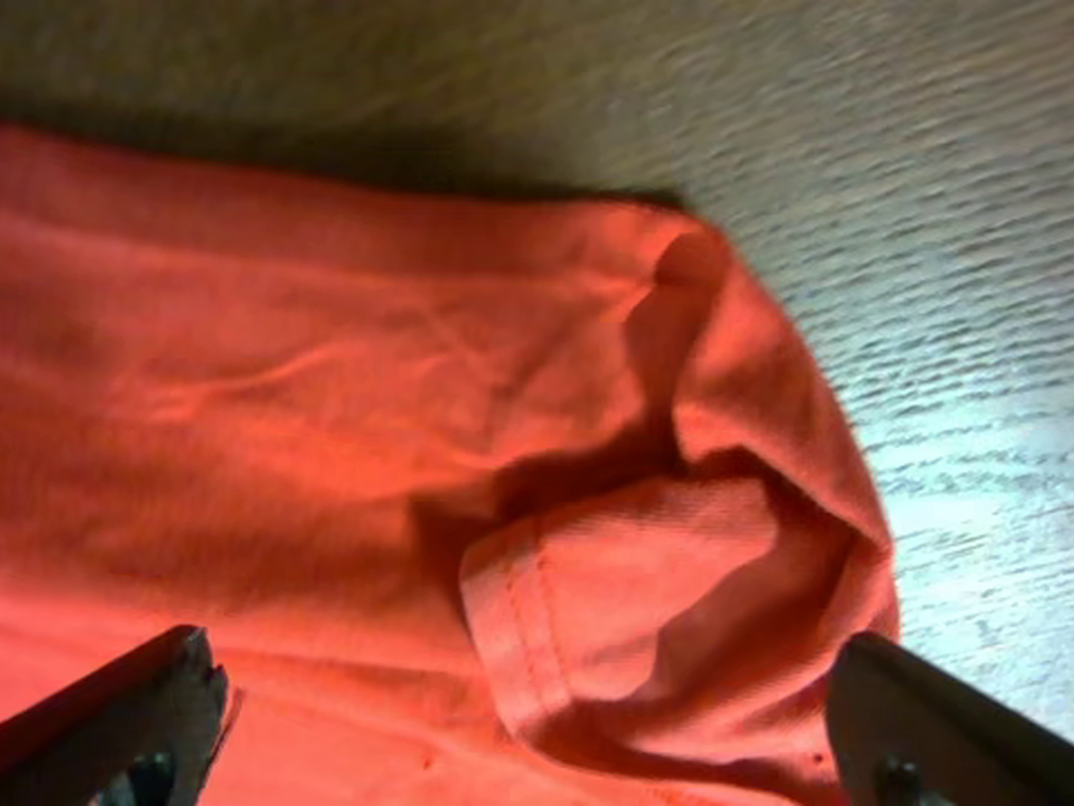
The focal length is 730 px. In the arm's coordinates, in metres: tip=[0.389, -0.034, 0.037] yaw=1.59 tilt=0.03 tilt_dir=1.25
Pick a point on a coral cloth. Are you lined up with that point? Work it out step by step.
Coral cloth: pixel (421, 437)
Going straight down, the gripper lands at: (516, 509)
Error right in the image ≈ -0.017 m
Error up in the image ≈ 0.010 m
Image right, in the arm's axes = (cos(yaw), sin(yaw)) = (cos(1.59), sin(1.59)) = (-0.019, 1.000)
Image up, in the arm's axes = (-sin(yaw), cos(yaw)) = (-1.000, -0.019)
Move = error right × image right + error up × image up = -0.017 × (-0.019, 1.000) + 0.010 × (-1.000, -0.019) = (-0.010, -0.017) m
Target = tip + move = (0.389, -0.034) + (-0.010, -0.017) = (0.379, -0.051) m
Distance to move = √((-0.010)² + (-0.017)²) = 0.01972 m
Lined up (within 0.02 m)? 0.01972 < 0.02, so yes
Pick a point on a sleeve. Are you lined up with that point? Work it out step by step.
Sleeve: pixel (670, 601)
Going straight down, the gripper lands at: (516, 509)
Error right in the image ≈ 0.028 m
Error up in the image ≈ -0.018 m
Image right, in the arm's axes = (cos(yaw), sin(yaw)) = (cos(1.59), sin(1.59)) = (-0.019, 1.000)
Image up, in the arm's axes = (-sin(yaw), cos(yaw)) = (-1.000, -0.019)
Move = error right × image right + error up × image up = 0.028 × (-0.019, 1.000) + (-0.018) × (-1.000, -0.019) = (0.017, 0.028) m
Target = tip + move = (0.389, -0.034) + (0.017, 0.028) = (0.406, -0.006) m
Distance to move = √(0.017² + 0.028²) = 0.033 m
Lined up (within 0.02 m)? 0.033 ≥ 0.02, so no
